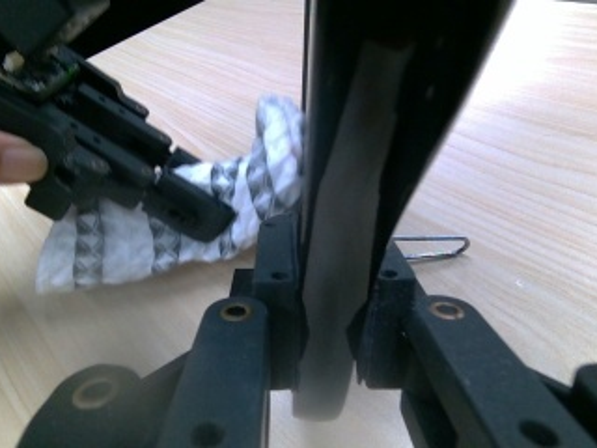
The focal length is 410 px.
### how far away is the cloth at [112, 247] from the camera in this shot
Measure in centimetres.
19.5 cm or so.

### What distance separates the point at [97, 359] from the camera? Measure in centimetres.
19.6 cm.

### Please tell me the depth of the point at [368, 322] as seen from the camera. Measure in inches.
3.1 in.

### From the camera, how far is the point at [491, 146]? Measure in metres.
Depth: 0.261 m.

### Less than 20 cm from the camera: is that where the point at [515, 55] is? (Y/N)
N.

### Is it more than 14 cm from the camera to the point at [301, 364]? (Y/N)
N.

